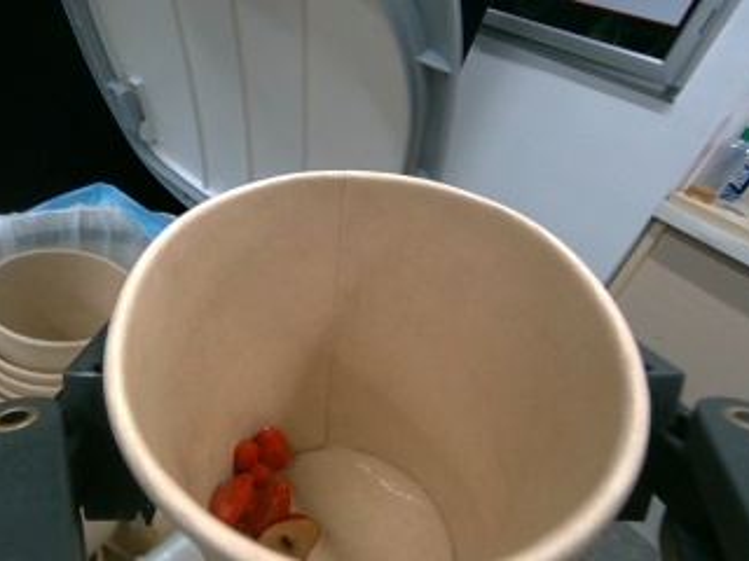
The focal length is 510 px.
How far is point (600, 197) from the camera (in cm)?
127.7
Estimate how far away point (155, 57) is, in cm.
23.5
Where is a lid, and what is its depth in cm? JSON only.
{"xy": [258, 89], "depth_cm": 20.8}
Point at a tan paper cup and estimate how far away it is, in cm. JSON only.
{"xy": [354, 309], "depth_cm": 12.7}
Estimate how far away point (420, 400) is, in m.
0.13
